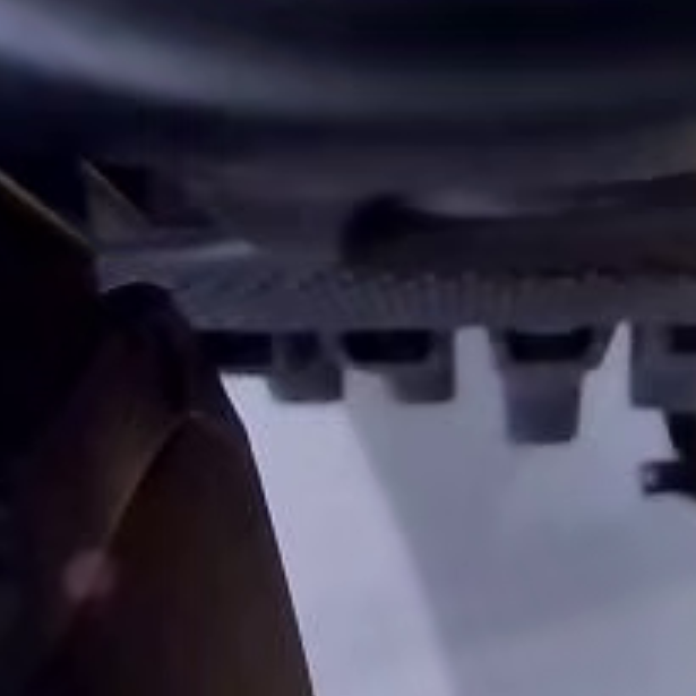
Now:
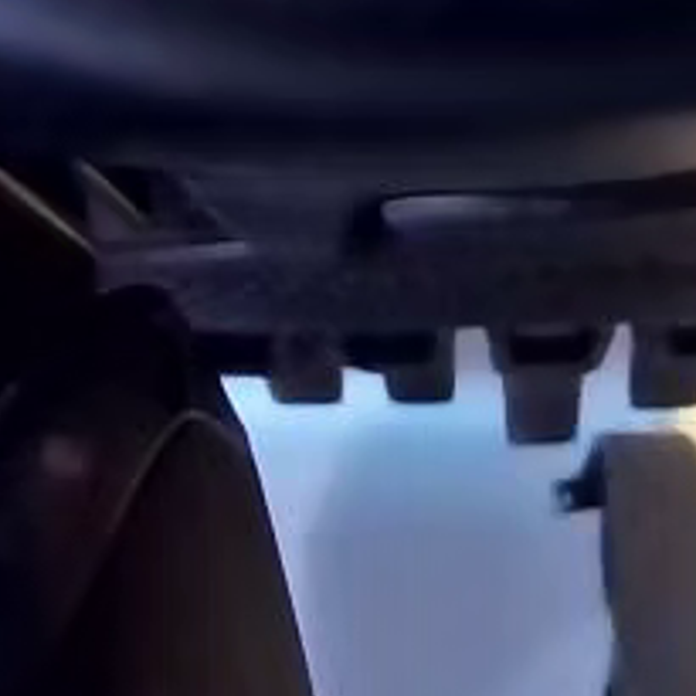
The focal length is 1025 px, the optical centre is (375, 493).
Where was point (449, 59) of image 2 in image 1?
on the gripper
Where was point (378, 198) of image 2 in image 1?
on the gripper
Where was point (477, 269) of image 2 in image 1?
on the gripper
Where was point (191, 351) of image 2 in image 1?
on the gripper
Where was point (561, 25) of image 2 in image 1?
on the gripper
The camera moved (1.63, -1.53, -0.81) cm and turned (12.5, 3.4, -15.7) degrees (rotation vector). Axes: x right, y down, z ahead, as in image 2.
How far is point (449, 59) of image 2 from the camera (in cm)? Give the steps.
Same point in image 1: it moves with the camera, so can't triangulate
Depth ≈ 5.2 cm
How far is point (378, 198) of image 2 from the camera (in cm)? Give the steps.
Same point in image 1: it moves with the camera, so can't triangulate
Depth ≈ 6.3 cm
